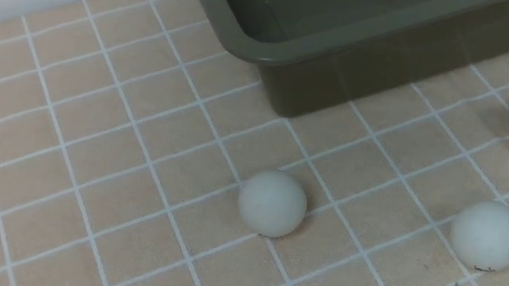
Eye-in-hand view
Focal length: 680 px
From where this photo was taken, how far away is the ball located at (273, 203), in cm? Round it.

38

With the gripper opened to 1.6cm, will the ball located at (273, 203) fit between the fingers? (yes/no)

no

